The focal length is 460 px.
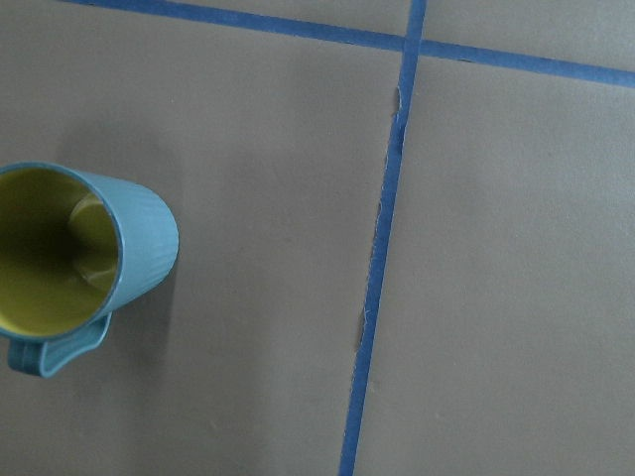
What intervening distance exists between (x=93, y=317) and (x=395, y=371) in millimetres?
194

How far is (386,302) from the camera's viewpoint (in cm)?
31.3

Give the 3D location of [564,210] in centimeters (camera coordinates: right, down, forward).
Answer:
(16.6, -1.8, 31.1)

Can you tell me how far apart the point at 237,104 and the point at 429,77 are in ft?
0.421

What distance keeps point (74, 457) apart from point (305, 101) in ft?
0.956

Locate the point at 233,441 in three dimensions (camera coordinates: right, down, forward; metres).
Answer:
(-0.059, 0.142, 0.318)

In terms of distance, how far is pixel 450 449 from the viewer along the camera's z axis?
0.320 metres

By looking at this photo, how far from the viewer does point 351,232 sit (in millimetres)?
310

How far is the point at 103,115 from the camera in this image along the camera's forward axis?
0.304 m

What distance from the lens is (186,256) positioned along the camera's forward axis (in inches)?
12.20

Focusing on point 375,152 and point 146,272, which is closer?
point 146,272

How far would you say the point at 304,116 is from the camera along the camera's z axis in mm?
305

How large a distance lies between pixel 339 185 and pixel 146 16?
16.9 centimetres

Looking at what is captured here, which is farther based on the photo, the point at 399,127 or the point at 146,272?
the point at 399,127

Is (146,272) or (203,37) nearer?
(146,272)

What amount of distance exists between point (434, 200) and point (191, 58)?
187 mm

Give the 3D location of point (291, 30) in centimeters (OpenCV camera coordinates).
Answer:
(-1.8, -13.6, 30.2)

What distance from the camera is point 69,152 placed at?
11.99 inches

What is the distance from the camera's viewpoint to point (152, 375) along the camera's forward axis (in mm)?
314

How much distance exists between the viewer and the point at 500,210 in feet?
1.019

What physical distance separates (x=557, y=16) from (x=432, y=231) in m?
0.165
